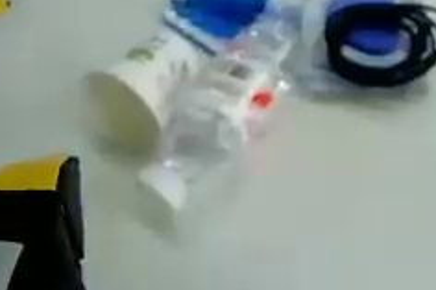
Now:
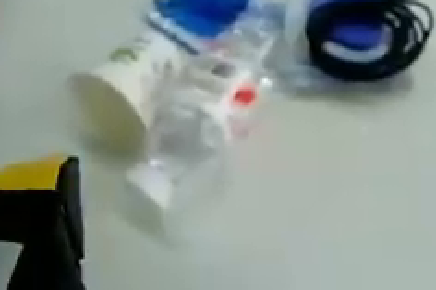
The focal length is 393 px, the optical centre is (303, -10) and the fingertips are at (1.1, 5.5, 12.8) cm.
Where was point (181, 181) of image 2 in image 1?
[195, 182]
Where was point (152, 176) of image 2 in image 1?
[166, 176]
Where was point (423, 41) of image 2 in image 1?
out of view
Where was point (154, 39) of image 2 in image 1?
[170, 39]
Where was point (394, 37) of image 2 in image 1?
[412, 44]
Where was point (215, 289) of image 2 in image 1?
out of view
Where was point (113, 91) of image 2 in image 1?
[128, 90]
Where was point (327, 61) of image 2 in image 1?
[345, 66]
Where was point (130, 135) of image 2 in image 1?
[144, 135]
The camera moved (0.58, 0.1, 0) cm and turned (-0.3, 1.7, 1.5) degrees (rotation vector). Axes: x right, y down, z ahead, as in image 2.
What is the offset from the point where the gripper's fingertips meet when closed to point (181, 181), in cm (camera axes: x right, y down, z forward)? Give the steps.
In image 1: (195, 182)
Lens distortion: too large to triangulate
Depth by eye ≈ 23.8 cm
Right of the camera ≈ -8.4 cm
Down from the camera ≈ 13.2 cm
From the fingertips = (right, down, depth) - fingertips = (-8.4, 13.2, 23.8) - (1.1, 5.5, 12.8) = (-9.5, 7.7, 11.0) cm
Would closing now pinch that exact spot? no
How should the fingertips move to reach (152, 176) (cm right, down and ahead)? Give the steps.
In image 1: (166, 176)
Lens distortion: too large to triangulate
Depth by eye ≈ 20.3 cm
Right of the camera ≈ -9.0 cm
Down from the camera ≈ 11.1 cm
From the fingertips = (right, down, depth) - fingertips = (-9.0, 11.1, 20.3) - (1.1, 5.5, 12.8) = (-10.1, 5.6, 7.5) cm
Would closing now pinch that exact spot? no
